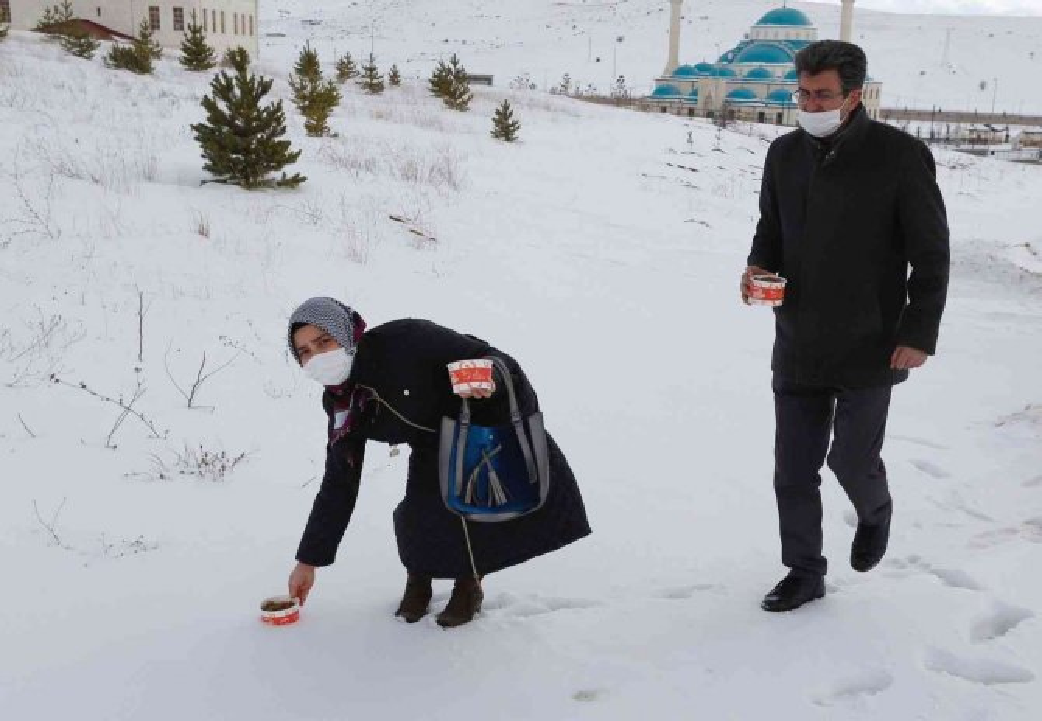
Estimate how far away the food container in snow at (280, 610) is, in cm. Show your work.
Endpoints: (260, 610), (299, 610)
Real size ~ 13.4 cm
Size in the image = 299 - 260 = 39 px
Focal length ~ 910 px
Depth = focal length * real size / size in the image = 910 * 13.4 / 39 = 312.7 cm
